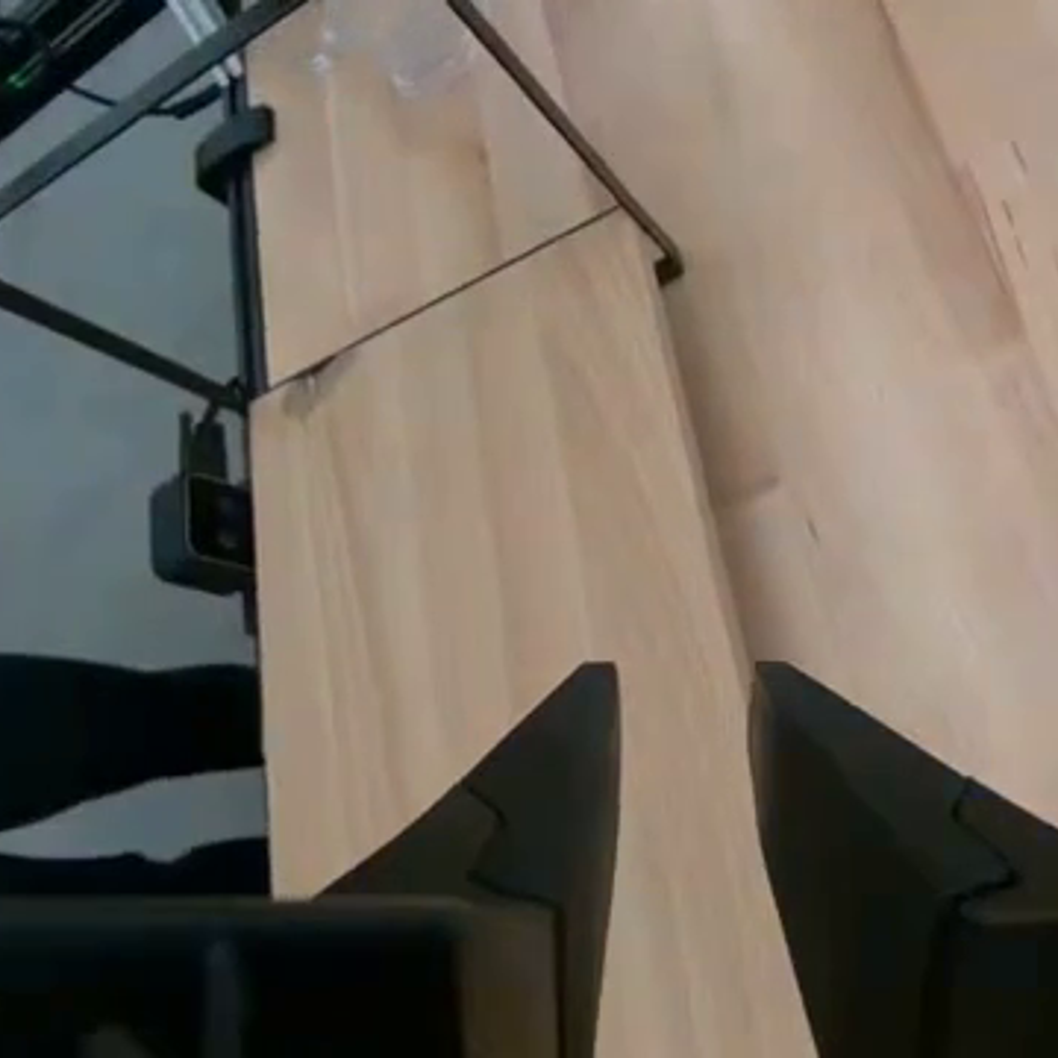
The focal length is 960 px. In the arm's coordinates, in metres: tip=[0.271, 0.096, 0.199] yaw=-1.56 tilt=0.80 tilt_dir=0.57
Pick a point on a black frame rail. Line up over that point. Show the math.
Black frame rail: at (192, 60)
Spot straight below the gripper: (981, 778)
Gap right in the picture ≈ -0.167 m
Gap up in the picture ≈ 0.197 m
Picture right, in the arm's axes = (cos(yaw), sin(yaw)) = (cos(-1.56), sin(-1.56)) = (0.011, -1.000)
Picture up, in the arm's axes = (-sin(yaw), cos(yaw)) = (1.000, 0.011)
Move = gap right × picture right + gap up × picture up = -0.167 × (0.011, -1.000) + 0.197 × (1.000, 0.011) = (0.195, 0.169) m
Goal = tip + move = (0.271, 0.096) + (0.195, 0.169) = (0.466, 0.265) m
Distance to move = √(0.195² + 0.169²) = 0.258 m
Already lined up (within 0.02 m)? 0.258 ≥ 0.02, so no
